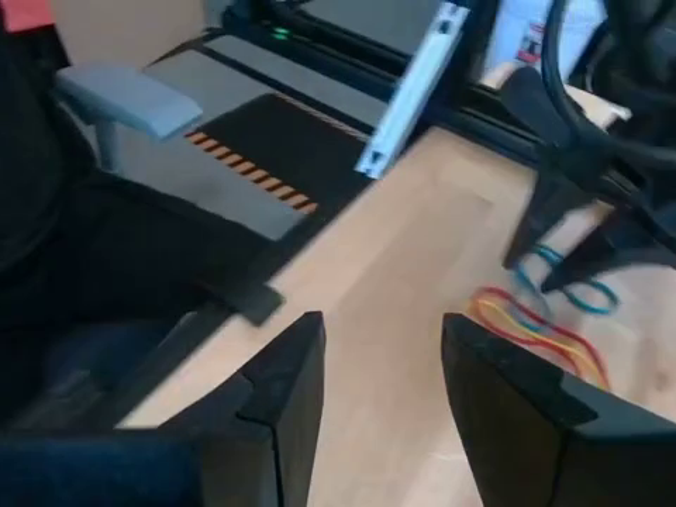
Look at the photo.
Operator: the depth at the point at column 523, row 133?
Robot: 16.5 inches from the camera.
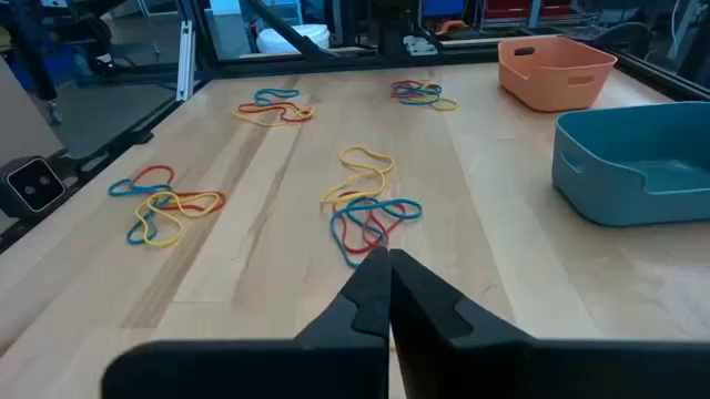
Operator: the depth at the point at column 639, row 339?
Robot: 8.1 inches from the camera.
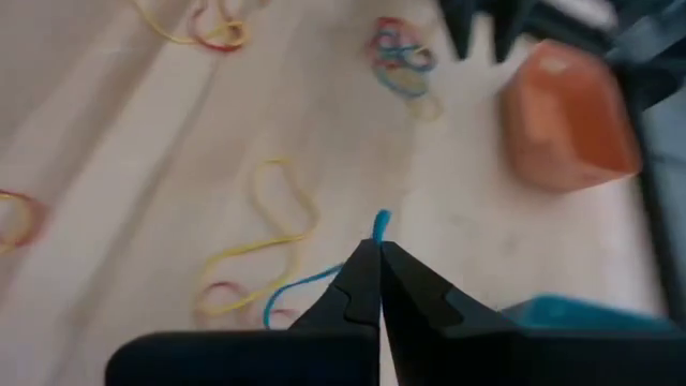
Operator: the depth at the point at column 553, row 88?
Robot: 16.3 inches from the camera.
